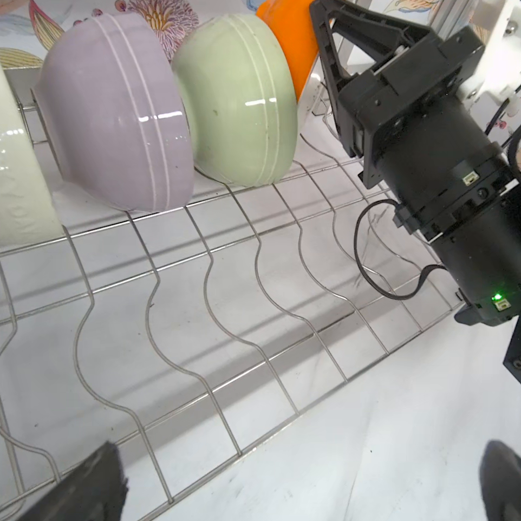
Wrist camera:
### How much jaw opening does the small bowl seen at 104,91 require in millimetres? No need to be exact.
Around 72mm, I'd say.

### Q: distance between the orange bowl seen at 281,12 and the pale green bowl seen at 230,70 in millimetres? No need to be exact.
Straight line: 63mm.

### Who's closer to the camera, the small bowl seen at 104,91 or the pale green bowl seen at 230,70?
The small bowl, I think.

